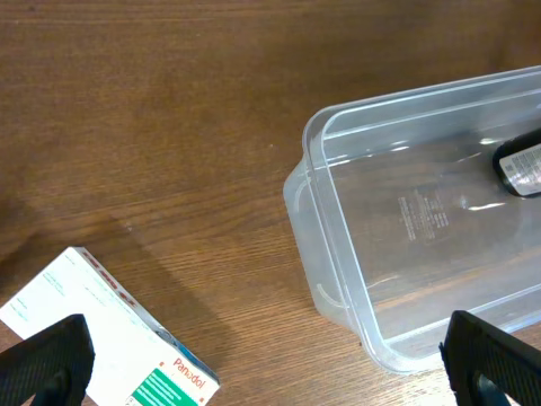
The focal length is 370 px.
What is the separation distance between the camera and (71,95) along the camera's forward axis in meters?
0.255

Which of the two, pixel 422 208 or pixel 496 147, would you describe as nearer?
pixel 422 208

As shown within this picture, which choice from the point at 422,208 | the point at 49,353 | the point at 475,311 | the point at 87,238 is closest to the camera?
the point at 49,353

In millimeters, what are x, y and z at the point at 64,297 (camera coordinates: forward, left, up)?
(203, 115, -53)

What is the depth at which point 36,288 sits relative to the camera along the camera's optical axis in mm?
202

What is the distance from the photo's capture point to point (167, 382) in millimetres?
205

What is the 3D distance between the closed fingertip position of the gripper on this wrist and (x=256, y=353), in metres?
0.167

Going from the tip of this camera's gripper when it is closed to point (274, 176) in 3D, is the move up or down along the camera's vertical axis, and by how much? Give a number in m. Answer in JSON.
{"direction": "up", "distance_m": 0.054}

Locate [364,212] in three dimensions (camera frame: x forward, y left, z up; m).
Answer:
(0.284, -0.073, -0.008)

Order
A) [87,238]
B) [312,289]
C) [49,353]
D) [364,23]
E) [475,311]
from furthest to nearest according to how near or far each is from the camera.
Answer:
[364,23], [312,289], [87,238], [475,311], [49,353]

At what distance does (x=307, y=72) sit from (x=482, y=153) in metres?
0.170

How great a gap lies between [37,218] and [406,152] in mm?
276

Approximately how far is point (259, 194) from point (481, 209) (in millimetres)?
191

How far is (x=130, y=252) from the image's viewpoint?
24.3cm

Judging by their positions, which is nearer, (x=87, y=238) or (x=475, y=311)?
(x=475, y=311)

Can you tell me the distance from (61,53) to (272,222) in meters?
0.193

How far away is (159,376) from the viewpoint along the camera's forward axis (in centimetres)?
20.4

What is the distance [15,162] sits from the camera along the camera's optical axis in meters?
0.239

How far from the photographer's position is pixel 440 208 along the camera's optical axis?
0.981ft

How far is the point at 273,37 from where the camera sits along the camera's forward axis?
29.8 cm

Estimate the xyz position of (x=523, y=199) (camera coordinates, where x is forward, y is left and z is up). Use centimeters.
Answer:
(31.9, -22.3, 0.3)

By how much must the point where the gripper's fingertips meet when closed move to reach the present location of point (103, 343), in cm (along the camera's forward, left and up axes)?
(10.7, 9.2, -4.4)

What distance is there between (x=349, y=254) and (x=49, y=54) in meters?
0.248

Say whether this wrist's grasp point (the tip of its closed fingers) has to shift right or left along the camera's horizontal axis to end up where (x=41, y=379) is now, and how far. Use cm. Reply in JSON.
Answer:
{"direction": "left", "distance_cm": 4.7}

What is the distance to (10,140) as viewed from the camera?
9.47 inches

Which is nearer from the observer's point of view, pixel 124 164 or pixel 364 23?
pixel 124 164

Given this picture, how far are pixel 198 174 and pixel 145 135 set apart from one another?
46 mm
